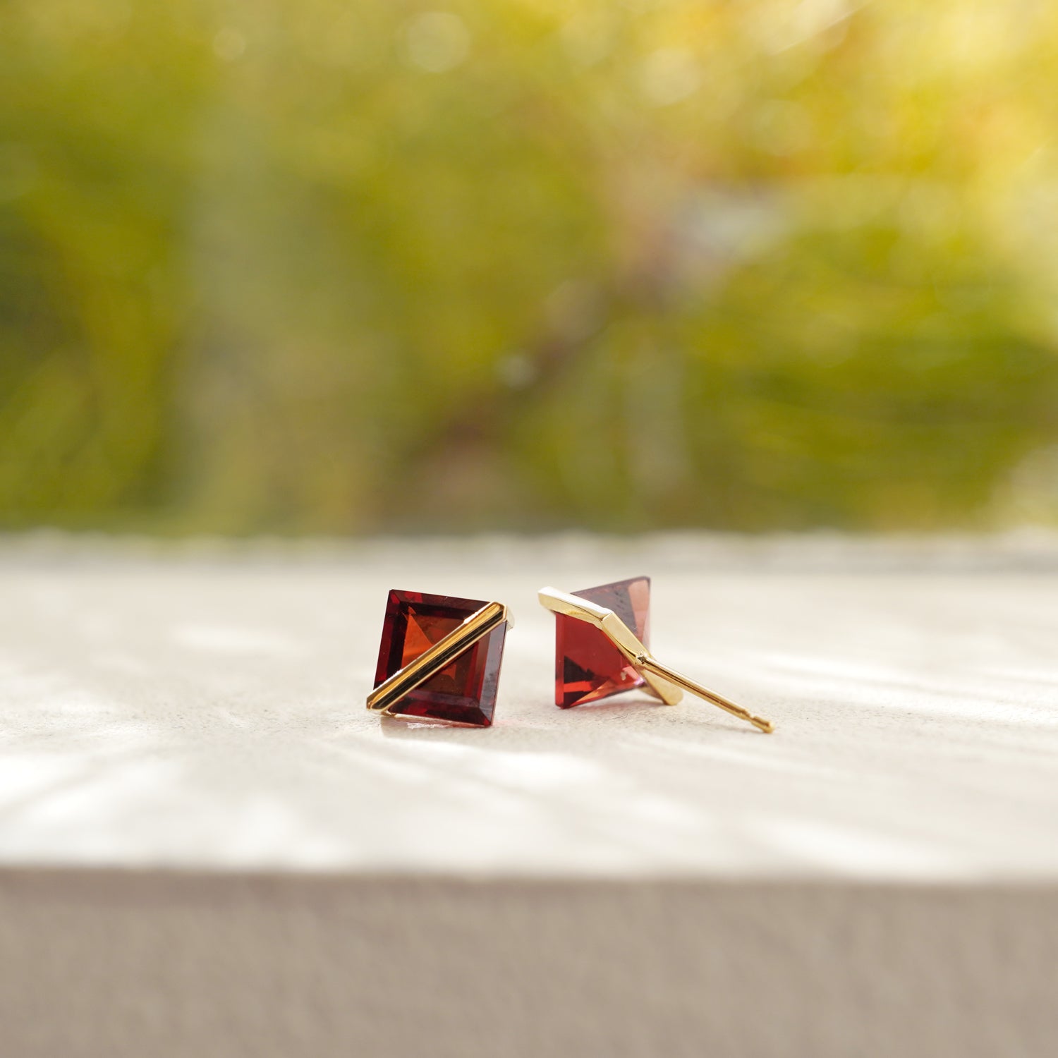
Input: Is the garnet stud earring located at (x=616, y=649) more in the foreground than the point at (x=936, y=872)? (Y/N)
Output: N.
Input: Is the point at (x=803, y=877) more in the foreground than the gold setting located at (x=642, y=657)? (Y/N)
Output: Y.
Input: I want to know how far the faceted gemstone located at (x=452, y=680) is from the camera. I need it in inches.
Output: 3.1in.
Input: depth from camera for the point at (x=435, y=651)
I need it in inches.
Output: 3.1in.
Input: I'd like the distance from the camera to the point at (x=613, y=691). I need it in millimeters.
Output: 84mm.
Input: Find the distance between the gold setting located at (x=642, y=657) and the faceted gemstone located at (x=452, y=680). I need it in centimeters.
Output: 1.1cm.
